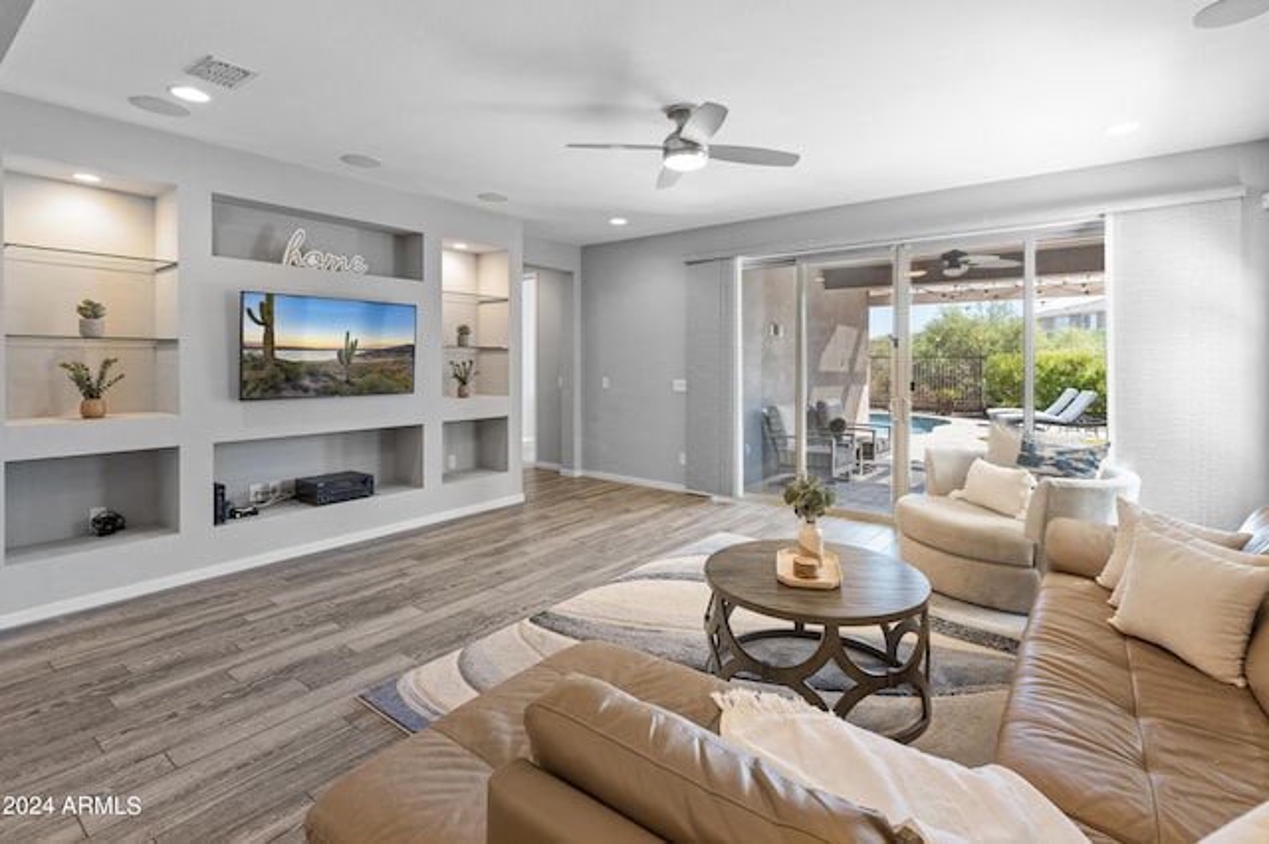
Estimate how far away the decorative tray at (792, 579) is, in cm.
246.3
